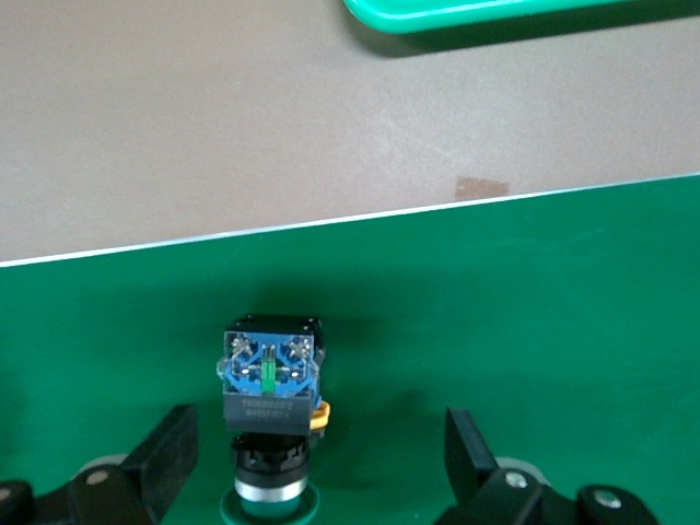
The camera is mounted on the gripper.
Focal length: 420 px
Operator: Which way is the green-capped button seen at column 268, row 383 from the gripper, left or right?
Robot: left
